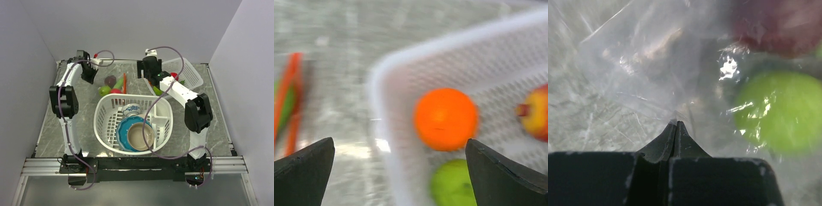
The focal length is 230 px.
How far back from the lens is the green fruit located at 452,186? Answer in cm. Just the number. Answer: 24.0
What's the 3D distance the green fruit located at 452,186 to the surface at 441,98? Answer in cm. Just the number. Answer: 9.6
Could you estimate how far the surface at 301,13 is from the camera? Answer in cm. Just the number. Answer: 35.9
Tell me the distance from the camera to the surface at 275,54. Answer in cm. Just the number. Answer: 34.2
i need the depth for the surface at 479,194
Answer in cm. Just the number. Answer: 12.2
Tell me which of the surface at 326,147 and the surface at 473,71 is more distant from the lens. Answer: surface at 473,71
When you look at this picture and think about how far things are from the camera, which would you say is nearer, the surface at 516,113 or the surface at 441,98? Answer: surface at 441,98
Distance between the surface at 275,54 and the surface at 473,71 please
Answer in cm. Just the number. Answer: 28.4
